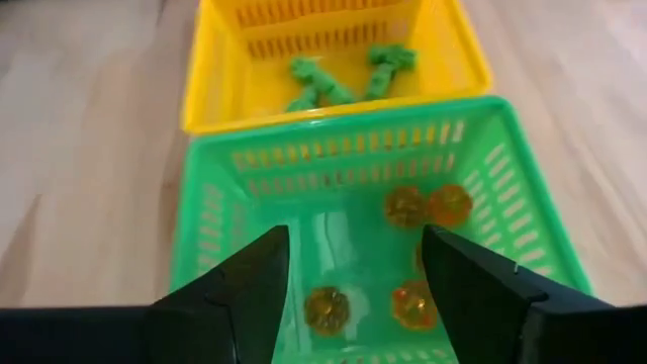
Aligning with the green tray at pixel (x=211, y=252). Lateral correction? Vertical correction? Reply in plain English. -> Relative to where the gripper currently aims, the green tray at pixel (x=211, y=252) lies 6.6 centimetres to the left and 2.9 centimetres down.
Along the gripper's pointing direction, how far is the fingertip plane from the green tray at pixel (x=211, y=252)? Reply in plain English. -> Depth-wise, along the approach, the green tray at pixel (x=211, y=252) lies in front of the fingers by 3.6 centimetres.
